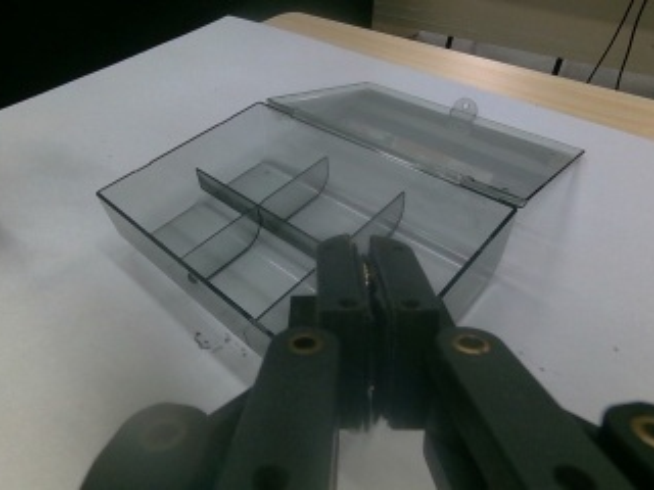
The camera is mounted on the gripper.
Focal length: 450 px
pixel 546,274 camera range:
9.1 inches
pixel 599,358 camera range:
7.8 inches
pixel 434,174 camera range:
9.2 inches
